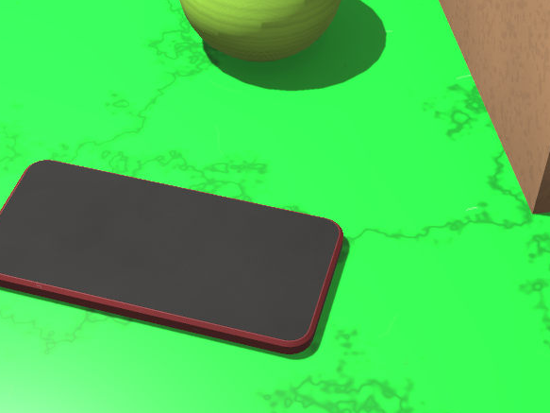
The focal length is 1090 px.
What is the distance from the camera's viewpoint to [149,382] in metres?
0.42

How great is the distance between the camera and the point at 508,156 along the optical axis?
0.51m

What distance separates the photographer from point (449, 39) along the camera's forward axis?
573 millimetres

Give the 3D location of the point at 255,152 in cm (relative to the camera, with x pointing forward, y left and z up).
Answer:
(51.3, 0.9, 2.5)

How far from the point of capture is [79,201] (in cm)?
47.9

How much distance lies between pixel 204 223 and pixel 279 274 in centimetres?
4.3

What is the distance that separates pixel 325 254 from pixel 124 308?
87 millimetres

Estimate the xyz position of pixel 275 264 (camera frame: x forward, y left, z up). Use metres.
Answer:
(0.456, 0.000, -0.024)

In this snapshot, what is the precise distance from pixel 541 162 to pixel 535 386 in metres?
0.10

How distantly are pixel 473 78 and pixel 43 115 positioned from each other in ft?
0.70

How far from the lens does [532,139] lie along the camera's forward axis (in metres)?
0.48

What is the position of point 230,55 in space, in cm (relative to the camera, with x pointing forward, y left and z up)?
(53.9, 2.2, 7.4)

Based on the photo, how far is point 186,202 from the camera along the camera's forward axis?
47.9 centimetres

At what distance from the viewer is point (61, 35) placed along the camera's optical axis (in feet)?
1.88

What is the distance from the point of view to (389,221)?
48.4 cm

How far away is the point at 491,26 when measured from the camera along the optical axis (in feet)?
1.70
